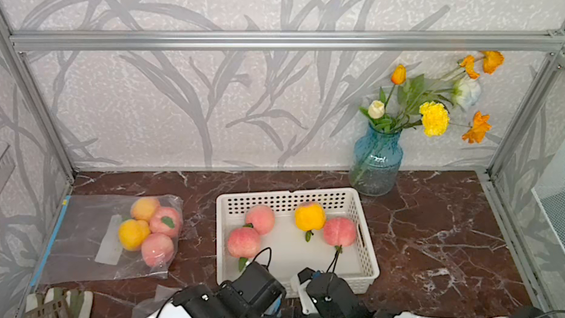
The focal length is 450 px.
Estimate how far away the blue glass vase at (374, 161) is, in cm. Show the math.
Actual size ≈ 12.0 cm
Edges: (351, 155), (398, 167)
Size in the image = √((398 − 351)² + (167 − 155)²) = 49 px
Depth = focal length × actual size ÷ size in the image = 450 × 12.0 ÷ 49 = 110.2 cm
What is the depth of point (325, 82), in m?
1.07
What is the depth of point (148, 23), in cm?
95.4
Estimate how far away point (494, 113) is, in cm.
114.2
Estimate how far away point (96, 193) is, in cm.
117.8
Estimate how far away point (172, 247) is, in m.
1.03
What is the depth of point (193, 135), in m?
1.19
